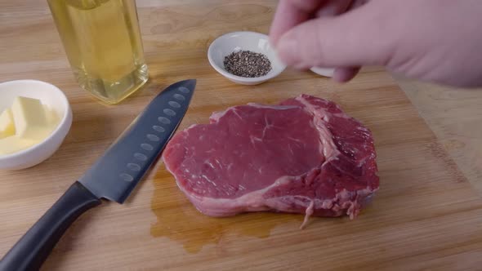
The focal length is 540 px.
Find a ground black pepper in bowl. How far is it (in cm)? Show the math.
Location: (247, 64)
Edge pixels: (224, 61), (270, 66)
Apparent size = sqrt((270 - 224)**2 + (66 - 61)**2) = 46 px
Actual size ~ 4.4 cm
Depth = focal length * actual size / apparent size = 540 * 4.4 / 46 = 51.7 cm
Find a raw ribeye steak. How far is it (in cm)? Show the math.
Location: (276, 160)
Edge pixels: (163, 160), (374, 160)
Apparent size = 374 - 163 = 211 px
Actual size ~ 16.4 cm
Depth = focal length * actual size / apparent size = 540 * 16.4 / 211 = 42.0 cm
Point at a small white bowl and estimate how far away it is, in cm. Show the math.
Location: (243, 45)
Edge pixels: (209, 47), (285, 65)
Apparent size = sqrt((285 - 209)**2 + (65 - 47)**2) = 78 px
Actual size ~ 7.7 cm
Depth = focal length * actual size / apparent size = 540 * 7.7 / 78 = 53.3 cm
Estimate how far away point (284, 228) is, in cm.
41.1
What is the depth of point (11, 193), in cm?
41.1
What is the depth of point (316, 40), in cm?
31.7
